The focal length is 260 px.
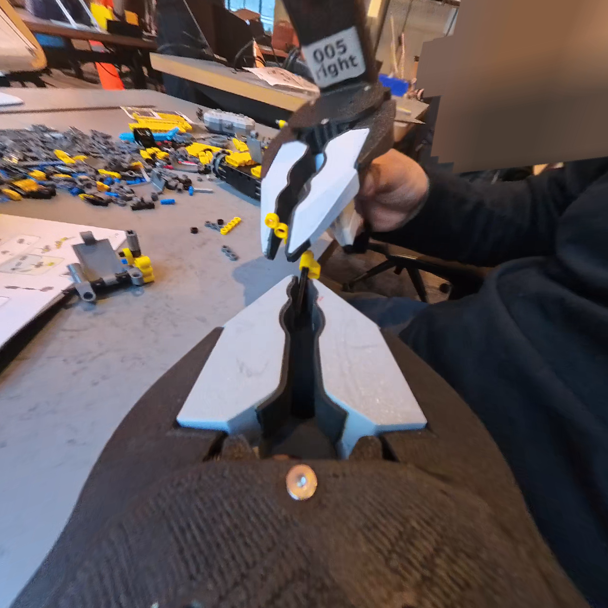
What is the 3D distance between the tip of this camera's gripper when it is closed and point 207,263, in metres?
0.131

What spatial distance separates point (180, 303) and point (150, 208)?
0.534 feet

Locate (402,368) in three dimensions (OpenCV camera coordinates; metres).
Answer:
(0.030, 0.020, 0.079)

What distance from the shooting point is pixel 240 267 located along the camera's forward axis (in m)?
0.247

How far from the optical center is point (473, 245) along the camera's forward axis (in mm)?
305

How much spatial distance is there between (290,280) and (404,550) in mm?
102

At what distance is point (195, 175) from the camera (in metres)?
0.381

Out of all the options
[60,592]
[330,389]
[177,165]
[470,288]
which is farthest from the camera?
[470,288]

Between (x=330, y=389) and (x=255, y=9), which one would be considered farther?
(x=255, y=9)

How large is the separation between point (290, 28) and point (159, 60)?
369.5cm

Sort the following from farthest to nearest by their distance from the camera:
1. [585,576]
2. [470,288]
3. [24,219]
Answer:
[470,288] > [24,219] > [585,576]

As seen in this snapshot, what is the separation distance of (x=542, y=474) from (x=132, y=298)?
27.5cm

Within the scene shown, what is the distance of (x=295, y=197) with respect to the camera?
0.554 ft

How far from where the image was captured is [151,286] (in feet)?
0.684

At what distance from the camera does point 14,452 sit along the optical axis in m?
0.118

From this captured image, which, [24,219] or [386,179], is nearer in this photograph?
[386,179]

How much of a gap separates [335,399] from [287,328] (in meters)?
0.041

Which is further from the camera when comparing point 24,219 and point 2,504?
point 24,219

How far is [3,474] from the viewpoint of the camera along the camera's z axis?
113 mm

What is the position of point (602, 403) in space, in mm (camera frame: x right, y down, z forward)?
(143, 48, 122)

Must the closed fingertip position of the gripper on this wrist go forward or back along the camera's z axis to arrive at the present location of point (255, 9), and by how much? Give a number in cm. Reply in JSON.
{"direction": "forward", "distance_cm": 416.8}

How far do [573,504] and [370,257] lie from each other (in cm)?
152.6

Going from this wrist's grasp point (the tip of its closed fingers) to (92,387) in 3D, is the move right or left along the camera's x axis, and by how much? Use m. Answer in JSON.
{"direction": "left", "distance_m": 0.120}

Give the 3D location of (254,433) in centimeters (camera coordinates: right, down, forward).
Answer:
(-1.3, 3.5, 6.9)

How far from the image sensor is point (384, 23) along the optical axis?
153.36 inches

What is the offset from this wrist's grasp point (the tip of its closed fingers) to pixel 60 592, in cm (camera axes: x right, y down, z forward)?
(-3.6, 5.8, -11.4)

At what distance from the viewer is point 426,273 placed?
5.247 ft
